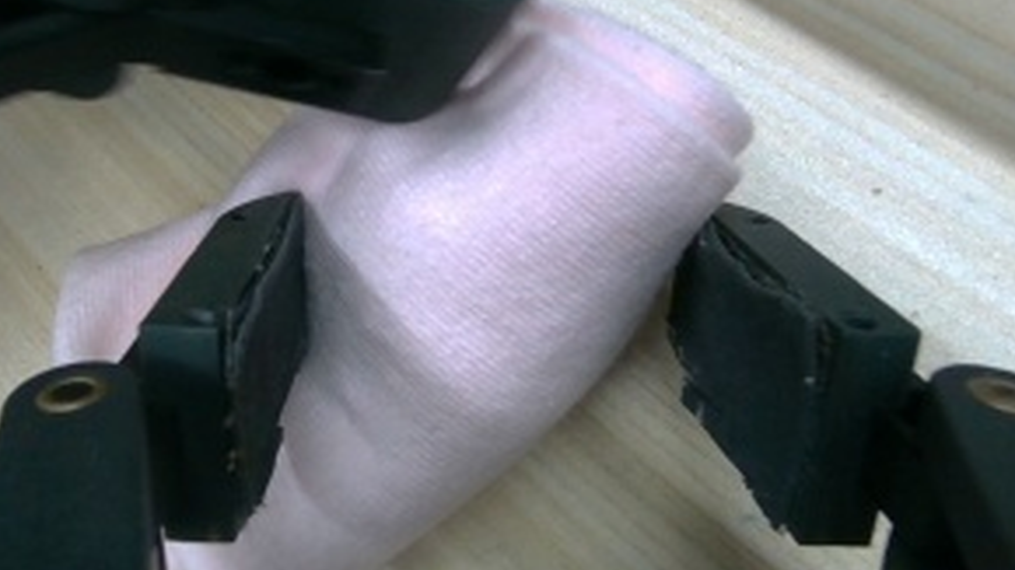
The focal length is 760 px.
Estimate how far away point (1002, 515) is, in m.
0.048
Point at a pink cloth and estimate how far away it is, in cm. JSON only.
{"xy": [505, 215], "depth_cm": 7.8}
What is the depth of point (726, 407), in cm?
7.6
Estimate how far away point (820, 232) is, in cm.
10.9
